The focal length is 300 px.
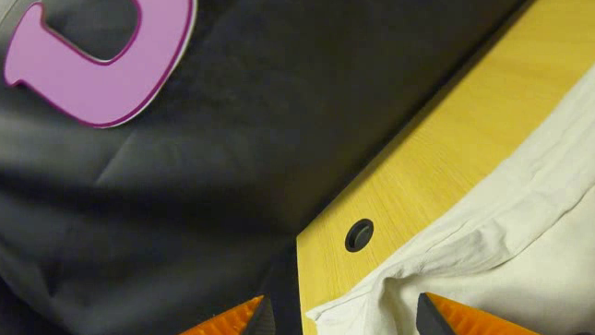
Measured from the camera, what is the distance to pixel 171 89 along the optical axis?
1.084ft

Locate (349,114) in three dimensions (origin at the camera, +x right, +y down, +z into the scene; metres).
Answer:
(0.069, -0.082, 0.394)

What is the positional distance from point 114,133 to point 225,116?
0.515ft

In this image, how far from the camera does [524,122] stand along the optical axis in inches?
9.75

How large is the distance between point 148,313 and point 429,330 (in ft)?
1.559

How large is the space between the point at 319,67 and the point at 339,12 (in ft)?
0.282

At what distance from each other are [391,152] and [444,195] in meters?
0.144

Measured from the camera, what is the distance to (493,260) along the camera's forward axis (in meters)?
0.166

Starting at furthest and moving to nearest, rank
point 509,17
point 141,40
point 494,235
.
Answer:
point 509,17, point 141,40, point 494,235

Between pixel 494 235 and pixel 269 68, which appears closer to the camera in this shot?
pixel 494 235

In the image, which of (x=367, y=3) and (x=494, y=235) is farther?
(x=367, y=3)

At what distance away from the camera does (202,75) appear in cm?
33.0

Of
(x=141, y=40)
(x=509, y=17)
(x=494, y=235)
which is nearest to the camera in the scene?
(x=494, y=235)

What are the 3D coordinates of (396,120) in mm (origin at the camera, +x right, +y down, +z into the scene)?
(143, -79, 409)

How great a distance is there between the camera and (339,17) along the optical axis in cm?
31.9

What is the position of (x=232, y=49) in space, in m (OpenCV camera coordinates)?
(-0.082, -0.157, 0.320)

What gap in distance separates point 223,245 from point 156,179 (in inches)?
6.30

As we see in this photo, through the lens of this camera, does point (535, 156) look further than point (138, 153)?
No

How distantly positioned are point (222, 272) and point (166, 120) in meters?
0.282

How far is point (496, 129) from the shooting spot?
0.915 ft

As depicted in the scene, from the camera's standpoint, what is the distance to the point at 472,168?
11.03 inches

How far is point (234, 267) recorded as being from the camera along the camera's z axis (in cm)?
45.6

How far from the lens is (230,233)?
0.447m
